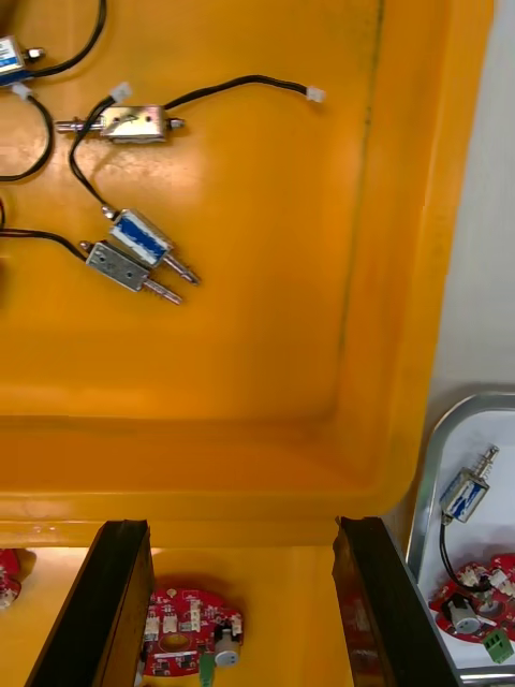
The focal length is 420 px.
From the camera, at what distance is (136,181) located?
0.22 meters

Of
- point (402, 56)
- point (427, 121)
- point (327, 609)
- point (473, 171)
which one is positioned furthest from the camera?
point (327, 609)

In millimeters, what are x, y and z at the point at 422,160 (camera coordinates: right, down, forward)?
(73, -72, 174)

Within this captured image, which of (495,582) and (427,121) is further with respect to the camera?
(495,582)

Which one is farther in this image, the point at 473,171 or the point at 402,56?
the point at 473,171

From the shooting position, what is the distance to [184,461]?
0.21 metres

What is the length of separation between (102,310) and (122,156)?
82 mm

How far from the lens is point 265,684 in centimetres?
30.4

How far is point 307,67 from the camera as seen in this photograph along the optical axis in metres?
0.21

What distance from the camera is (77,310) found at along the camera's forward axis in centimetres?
23.1

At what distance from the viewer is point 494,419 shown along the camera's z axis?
26.8cm

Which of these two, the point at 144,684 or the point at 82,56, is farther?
the point at 144,684

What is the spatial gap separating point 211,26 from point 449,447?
27.6cm

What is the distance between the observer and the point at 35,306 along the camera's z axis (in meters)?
0.23

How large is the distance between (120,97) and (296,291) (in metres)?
0.13

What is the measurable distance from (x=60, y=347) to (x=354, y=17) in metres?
0.23

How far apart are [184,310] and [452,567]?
25.8cm

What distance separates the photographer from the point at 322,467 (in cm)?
21.7

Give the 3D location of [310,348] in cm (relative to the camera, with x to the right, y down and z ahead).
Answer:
(3.7, 0.9, 24.8)

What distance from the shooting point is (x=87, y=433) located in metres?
0.23

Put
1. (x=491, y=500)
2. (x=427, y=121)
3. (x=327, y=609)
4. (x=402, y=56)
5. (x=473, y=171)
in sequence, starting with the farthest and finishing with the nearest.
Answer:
(x=491, y=500) > (x=327, y=609) > (x=473, y=171) > (x=402, y=56) > (x=427, y=121)

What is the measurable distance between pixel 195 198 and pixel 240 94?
5.6 cm

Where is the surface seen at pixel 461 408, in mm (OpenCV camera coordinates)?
(120, 42, 235)
